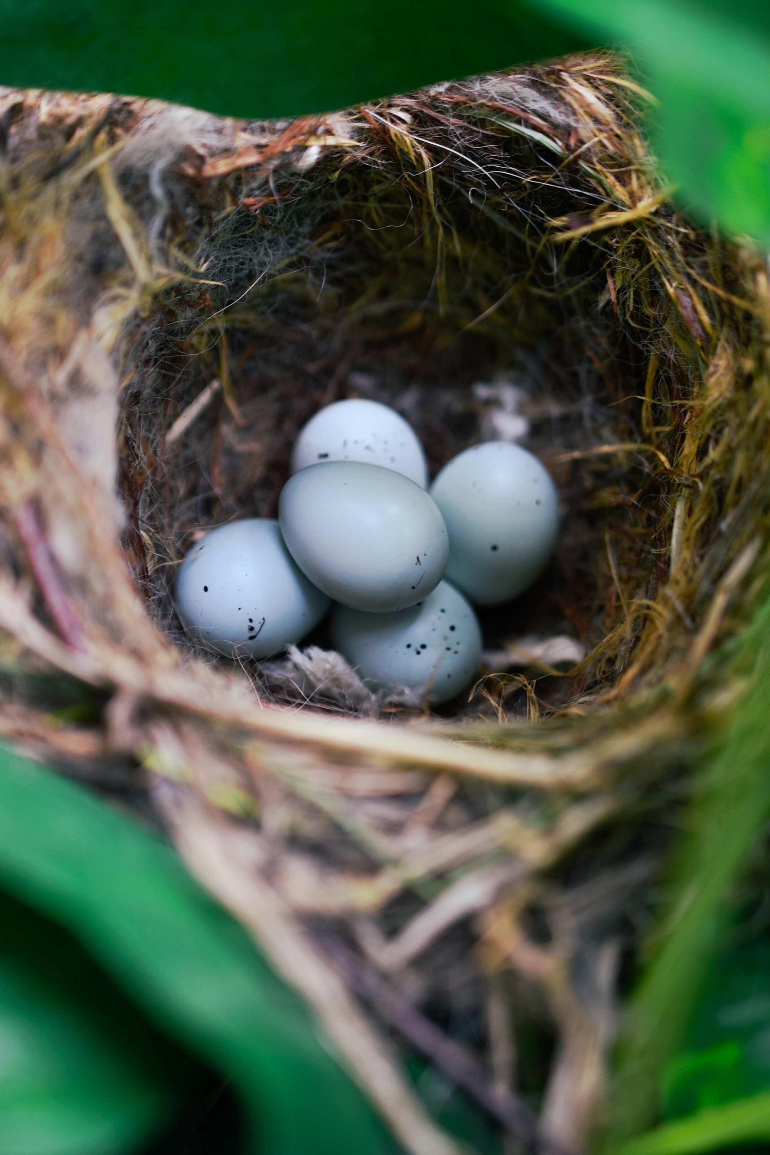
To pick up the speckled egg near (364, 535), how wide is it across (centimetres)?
Probably around 1.5 cm.
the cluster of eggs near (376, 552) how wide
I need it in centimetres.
4.5 cm wide.
